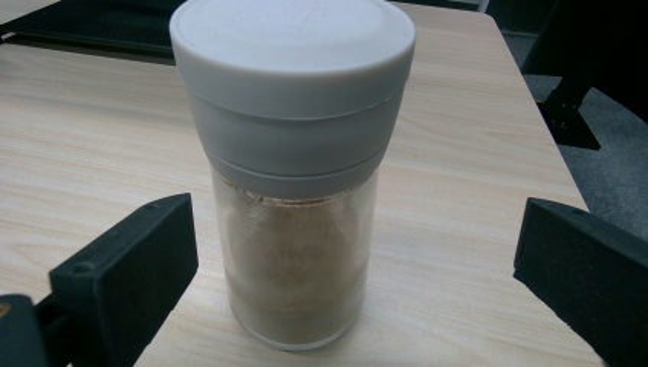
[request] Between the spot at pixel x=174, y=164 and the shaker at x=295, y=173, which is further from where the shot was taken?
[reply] the spot at pixel x=174, y=164
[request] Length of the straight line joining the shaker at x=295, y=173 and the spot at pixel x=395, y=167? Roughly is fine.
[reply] 22 cm
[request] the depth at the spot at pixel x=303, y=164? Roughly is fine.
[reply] 11 cm
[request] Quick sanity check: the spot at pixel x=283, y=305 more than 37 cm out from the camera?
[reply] no
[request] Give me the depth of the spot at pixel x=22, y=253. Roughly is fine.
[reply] 23 cm
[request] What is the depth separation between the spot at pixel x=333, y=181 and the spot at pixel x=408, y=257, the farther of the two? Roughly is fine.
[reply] 13 cm
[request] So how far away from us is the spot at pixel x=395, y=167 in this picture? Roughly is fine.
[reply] 31 cm
